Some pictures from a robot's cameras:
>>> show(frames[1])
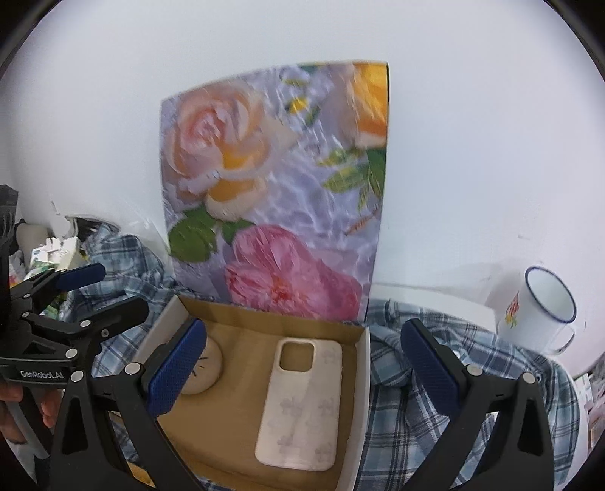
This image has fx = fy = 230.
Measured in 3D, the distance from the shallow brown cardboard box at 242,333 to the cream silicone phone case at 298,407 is 11.7 cm.
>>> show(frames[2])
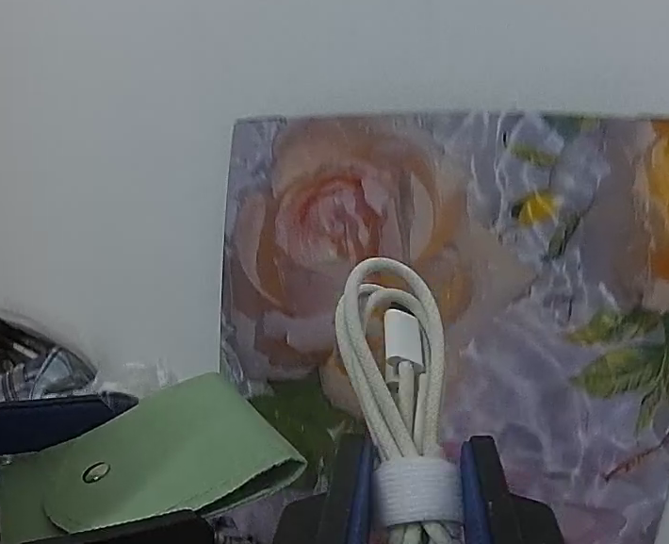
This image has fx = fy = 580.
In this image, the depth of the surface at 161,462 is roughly 16.1 cm.
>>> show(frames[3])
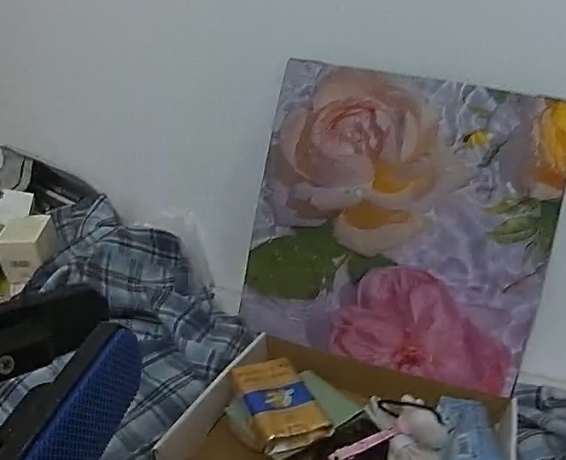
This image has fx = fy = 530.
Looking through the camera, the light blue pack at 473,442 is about 36.0 cm away.
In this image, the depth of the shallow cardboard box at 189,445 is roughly 38.7 cm.
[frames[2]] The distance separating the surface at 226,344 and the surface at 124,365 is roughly 19.7 cm.
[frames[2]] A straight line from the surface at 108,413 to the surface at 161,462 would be 4.8 cm long.
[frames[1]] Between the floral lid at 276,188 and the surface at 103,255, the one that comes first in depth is the floral lid at 276,188.
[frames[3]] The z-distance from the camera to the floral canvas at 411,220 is 47.9 cm.
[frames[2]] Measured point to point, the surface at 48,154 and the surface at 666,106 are 54.1 cm apart.
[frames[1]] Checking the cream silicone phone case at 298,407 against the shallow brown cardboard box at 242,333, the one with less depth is the cream silicone phone case.
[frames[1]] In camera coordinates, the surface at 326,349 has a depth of 23.6 cm.
